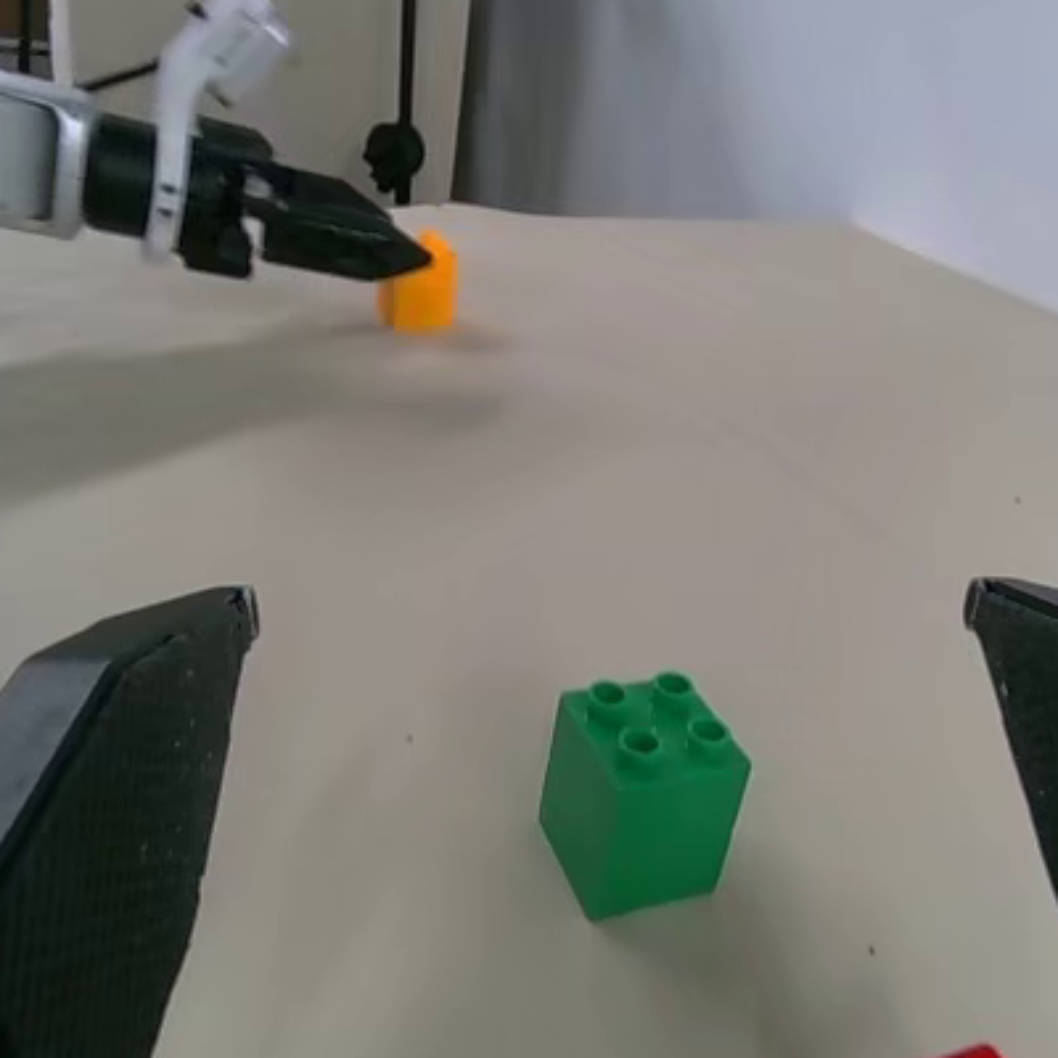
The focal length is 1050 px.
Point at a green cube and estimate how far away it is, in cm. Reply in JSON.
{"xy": [646, 781], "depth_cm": 20.5}
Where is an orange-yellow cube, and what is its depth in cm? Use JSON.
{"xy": [416, 300], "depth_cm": 50.0}
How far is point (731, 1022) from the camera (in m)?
0.21
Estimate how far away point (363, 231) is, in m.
0.44
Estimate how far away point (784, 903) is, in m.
0.24
